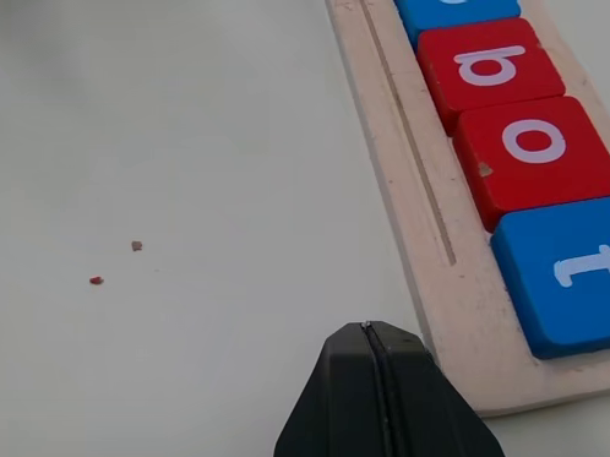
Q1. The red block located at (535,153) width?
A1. 3.4 cm

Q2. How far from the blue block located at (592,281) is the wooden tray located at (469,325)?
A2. 2.7 cm

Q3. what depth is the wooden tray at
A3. 10.5 cm

